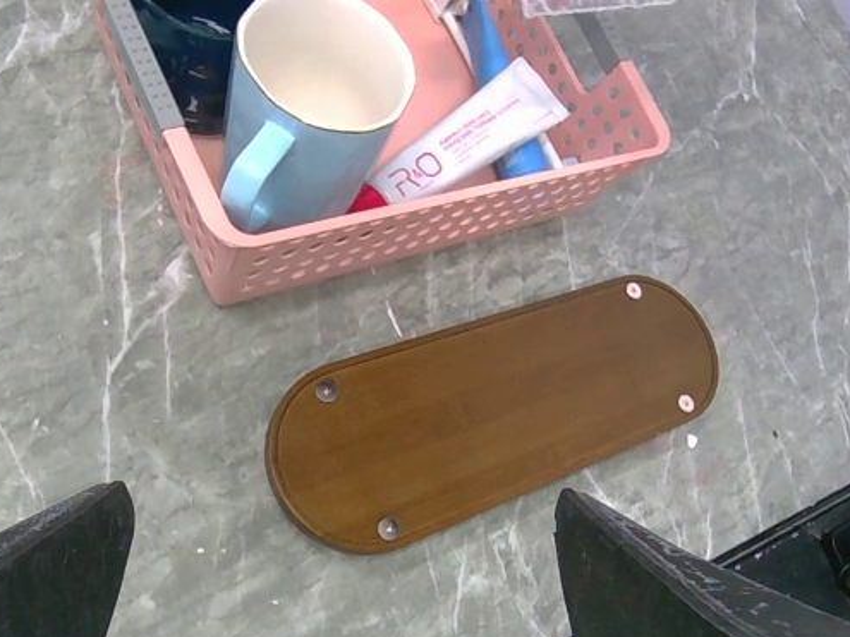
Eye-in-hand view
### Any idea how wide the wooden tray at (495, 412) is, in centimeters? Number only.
10.1

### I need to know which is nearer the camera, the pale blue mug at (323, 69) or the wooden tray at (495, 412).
pale blue mug

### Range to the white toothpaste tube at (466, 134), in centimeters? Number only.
44.5

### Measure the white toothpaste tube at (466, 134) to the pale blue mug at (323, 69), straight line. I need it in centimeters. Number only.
12.6

